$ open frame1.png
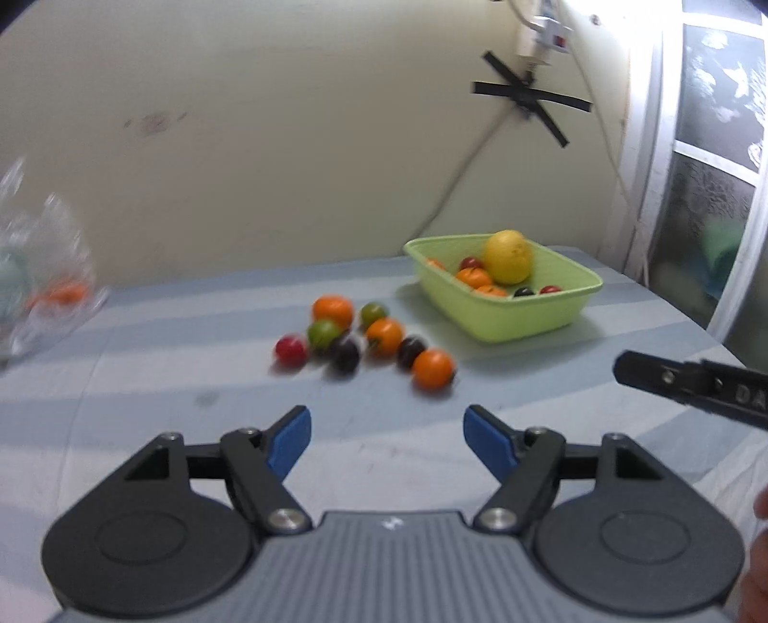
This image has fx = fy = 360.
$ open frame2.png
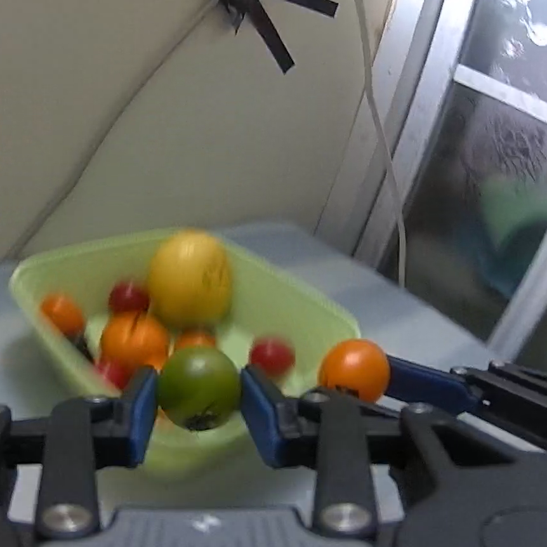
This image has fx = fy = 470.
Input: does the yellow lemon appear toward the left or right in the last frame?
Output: Left
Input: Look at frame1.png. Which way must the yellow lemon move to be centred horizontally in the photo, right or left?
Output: Left
